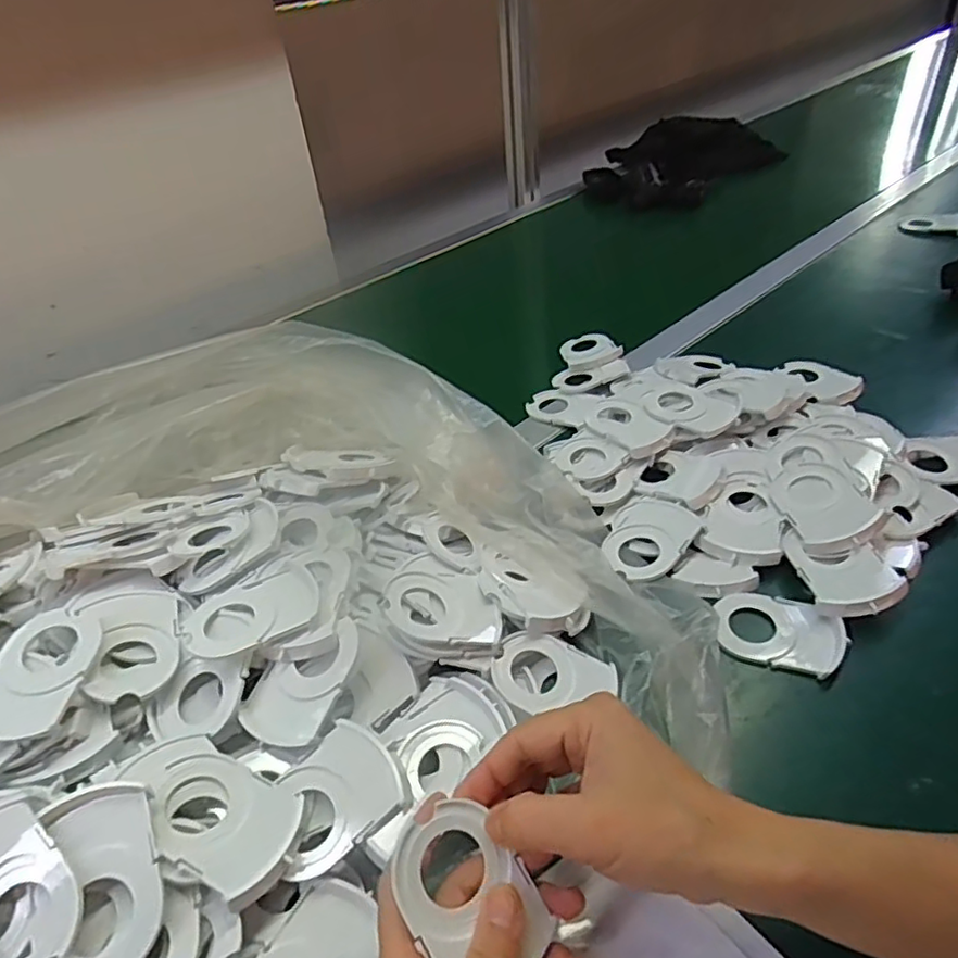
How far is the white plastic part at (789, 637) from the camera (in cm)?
44.6
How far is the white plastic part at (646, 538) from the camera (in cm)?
50.5
